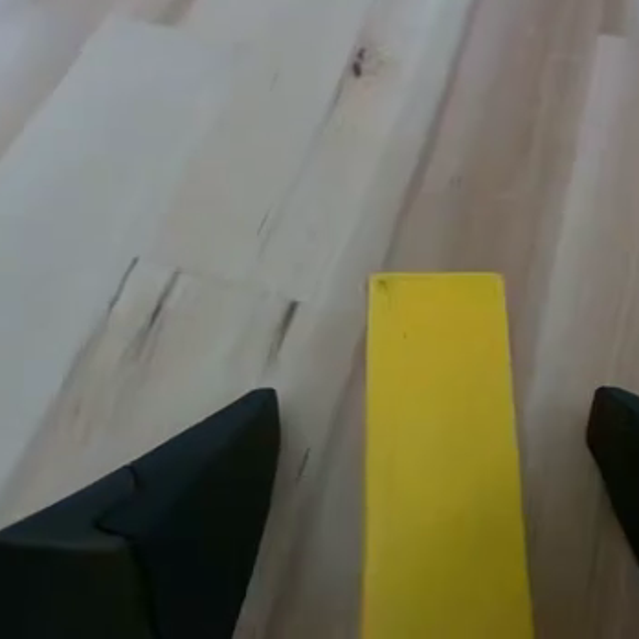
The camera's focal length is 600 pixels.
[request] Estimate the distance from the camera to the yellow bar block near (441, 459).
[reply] 0.088 m
